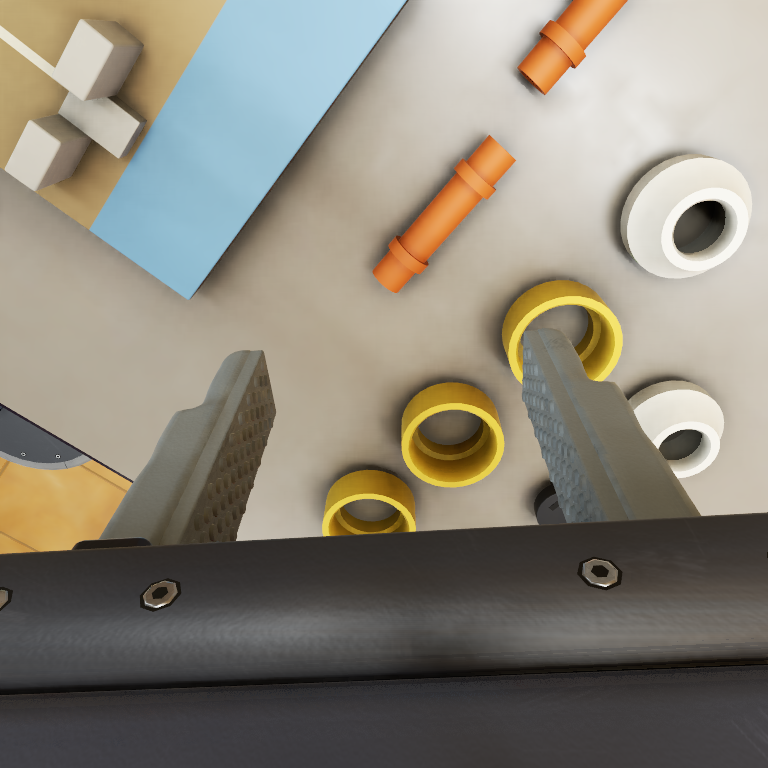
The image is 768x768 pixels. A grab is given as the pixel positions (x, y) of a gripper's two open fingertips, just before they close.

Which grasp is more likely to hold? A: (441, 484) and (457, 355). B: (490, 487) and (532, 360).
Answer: A

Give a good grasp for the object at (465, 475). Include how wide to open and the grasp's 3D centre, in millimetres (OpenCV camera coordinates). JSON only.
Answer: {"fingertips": [[381, 432], [520, 415]], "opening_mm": 72, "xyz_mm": [34, 21, 316]}

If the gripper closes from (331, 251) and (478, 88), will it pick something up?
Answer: No

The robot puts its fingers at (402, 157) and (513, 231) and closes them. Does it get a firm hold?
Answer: Yes

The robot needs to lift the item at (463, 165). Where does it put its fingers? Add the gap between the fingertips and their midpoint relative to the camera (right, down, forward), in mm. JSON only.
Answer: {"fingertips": [[406, 185], [470, 242]], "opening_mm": 38, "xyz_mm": [24, -74, 266]}

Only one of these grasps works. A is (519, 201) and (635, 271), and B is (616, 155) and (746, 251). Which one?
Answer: B

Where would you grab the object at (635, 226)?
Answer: [[627, 275], [731, 145]]

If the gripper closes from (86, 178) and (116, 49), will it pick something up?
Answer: No

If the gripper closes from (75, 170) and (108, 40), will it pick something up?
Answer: No

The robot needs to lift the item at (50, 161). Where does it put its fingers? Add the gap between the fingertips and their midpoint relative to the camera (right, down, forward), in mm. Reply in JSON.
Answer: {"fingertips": [[39, 68], [158, 162]], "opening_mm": 49, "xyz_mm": [-104, -98, 225]}

